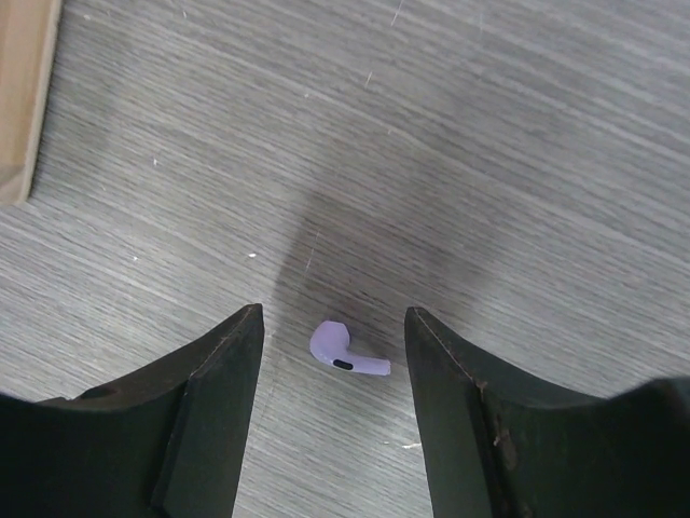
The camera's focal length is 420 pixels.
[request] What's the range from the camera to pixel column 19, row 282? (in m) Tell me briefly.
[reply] 0.180 metres.
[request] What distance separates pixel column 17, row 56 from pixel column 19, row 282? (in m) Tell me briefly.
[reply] ~0.090 metres
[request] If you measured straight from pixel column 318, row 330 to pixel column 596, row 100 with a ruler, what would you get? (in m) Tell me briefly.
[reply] Estimated: 0.129 metres.
